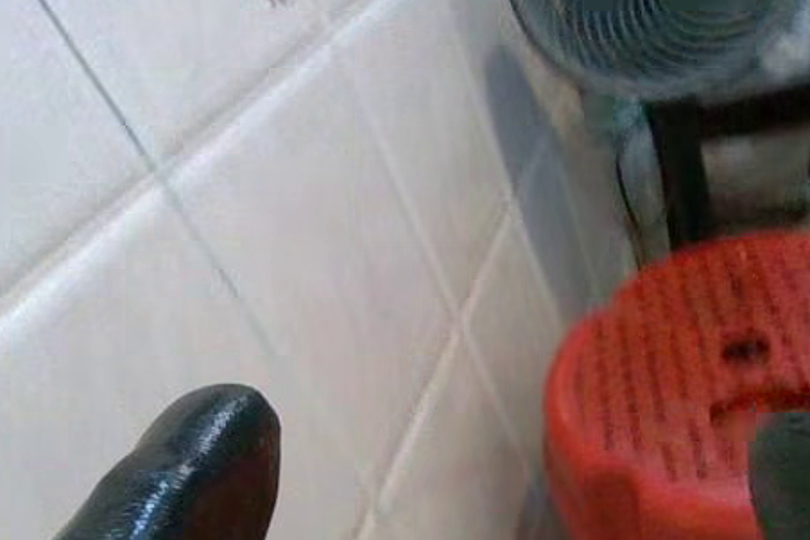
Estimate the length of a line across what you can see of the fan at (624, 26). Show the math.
True size ≈ 20.4 cm
Opposite edges: (522, 26), (784, 26)
Size in pixels = 784 − 522 = 262 px
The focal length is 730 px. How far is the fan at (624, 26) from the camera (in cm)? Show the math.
Depth = focal length × true size ÷ size in pixels = 730 × 20.4 ÷ 262 = 56.8 cm
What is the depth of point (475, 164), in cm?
62.9
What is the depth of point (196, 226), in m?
0.350
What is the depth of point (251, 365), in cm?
37.5
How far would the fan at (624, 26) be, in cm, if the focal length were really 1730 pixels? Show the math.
Depth = focal length × true size ÷ size in pixels = 1730 × 20.4 ÷ 262 = 134.7 cm
